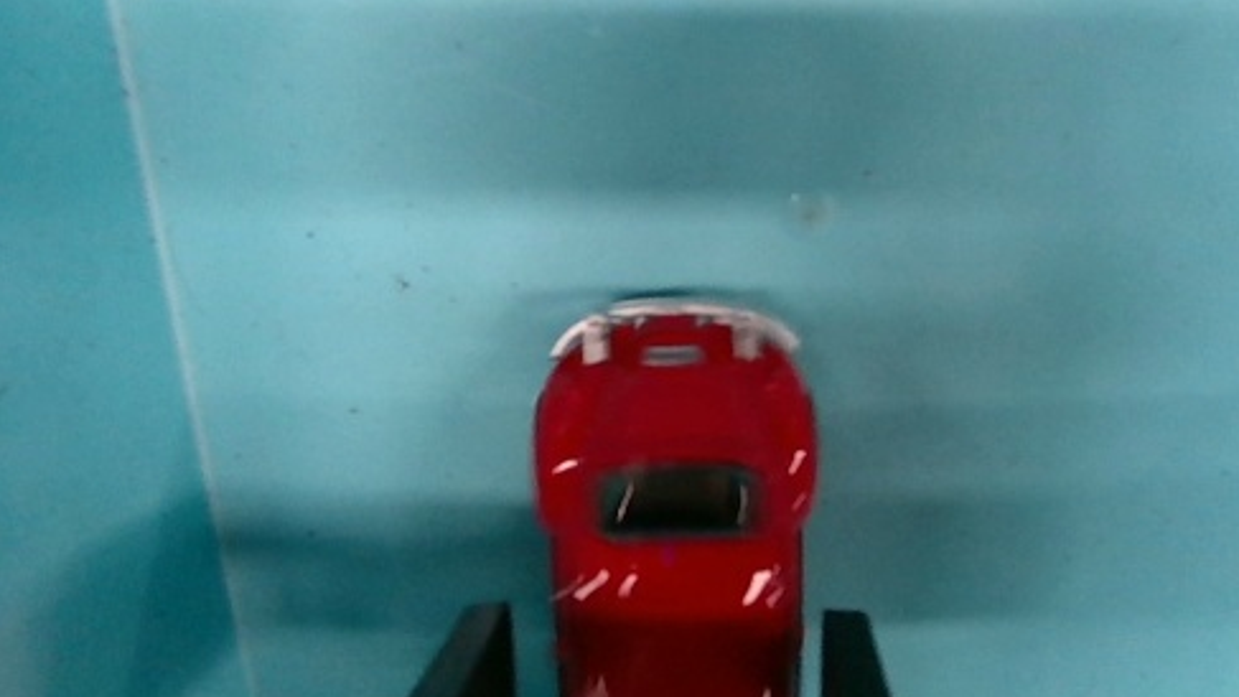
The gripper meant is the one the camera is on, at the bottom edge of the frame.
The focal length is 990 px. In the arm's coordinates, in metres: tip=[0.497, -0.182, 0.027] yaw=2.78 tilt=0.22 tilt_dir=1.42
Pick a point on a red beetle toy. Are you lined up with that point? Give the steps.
Red beetle toy: at (672, 558)
Going straight down, the gripper lands at: (671, 665)
Error right in the image: about 0.001 m
Error up in the image: about 0.029 m
Image right, in the arm's axes = (cos(yaw), sin(yaw)) = (cos(2.78), sin(2.78)) = (-0.935, 0.354)
Image up, in the arm's axes = (-sin(yaw), cos(yaw)) = (-0.354, -0.935)
Move = error right * image right + error up * image up = 0.001 * (-0.935, 0.354) + 0.029 * (-0.354, -0.935) = (-0.011, -0.027) m
Goal = tip + move = (0.497, -0.182) + (-0.011, -0.027) = (0.486, -0.209) m
Distance to move = sqrt((-0.011)^2 + (-0.027)^2) = 0.029 m
Lined up (within 0.02 m)? 0.029 >= 0.02, so no
